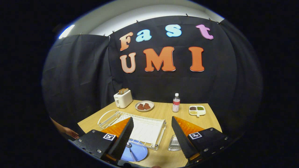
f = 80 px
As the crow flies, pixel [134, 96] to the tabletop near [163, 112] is 52.3 cm.
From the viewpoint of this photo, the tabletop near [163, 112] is 60.0 cm away.
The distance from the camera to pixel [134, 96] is 99.5 cm.
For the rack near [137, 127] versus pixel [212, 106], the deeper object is pixel [212, 106].
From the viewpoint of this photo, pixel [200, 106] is 55.1 cm away.
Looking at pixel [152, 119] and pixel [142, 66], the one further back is pixel [142, 66].
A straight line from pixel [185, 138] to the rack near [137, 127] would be 45.8 cm long.
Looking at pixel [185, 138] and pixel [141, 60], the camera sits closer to pixel [185, 138].
